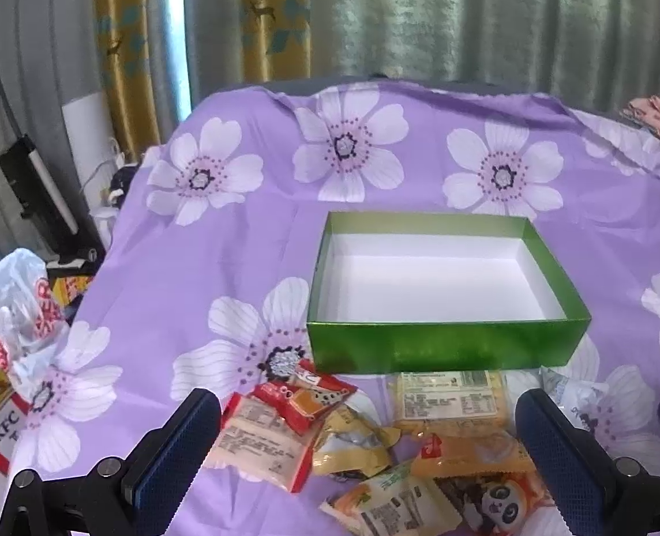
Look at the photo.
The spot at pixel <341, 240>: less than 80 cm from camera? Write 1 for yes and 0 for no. 1
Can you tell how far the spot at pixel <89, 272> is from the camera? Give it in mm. 1056 mm.
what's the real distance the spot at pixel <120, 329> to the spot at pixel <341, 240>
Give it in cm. Straight line: 30.9 cm.
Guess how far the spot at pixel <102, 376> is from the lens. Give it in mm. It's 325 mm away.
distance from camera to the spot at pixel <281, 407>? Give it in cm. 27.3 cm.
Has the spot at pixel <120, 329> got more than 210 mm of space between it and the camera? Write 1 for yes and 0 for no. 1
